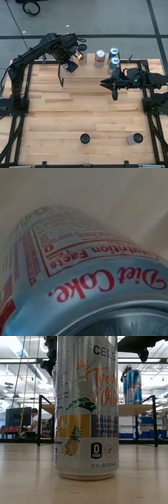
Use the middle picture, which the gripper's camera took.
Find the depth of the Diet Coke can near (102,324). 65 mm
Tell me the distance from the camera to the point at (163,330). 68 mm
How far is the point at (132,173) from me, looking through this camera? 205 mm
